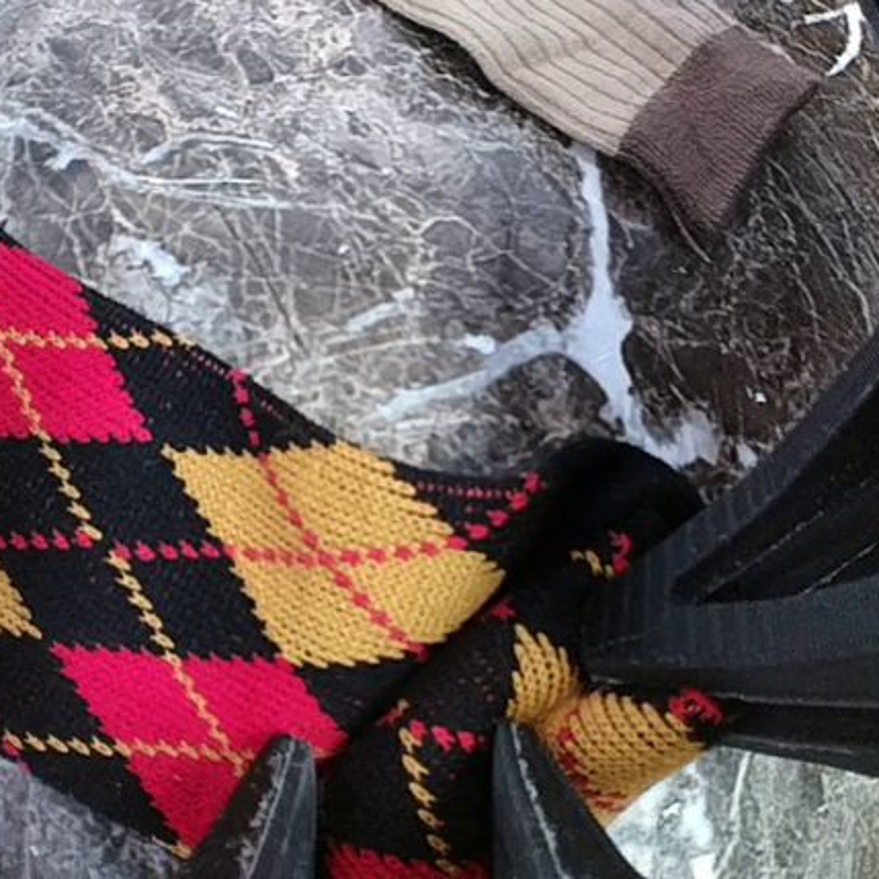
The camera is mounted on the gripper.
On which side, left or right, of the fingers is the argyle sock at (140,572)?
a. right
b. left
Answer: b. left
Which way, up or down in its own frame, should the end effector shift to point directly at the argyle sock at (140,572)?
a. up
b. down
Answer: a. up
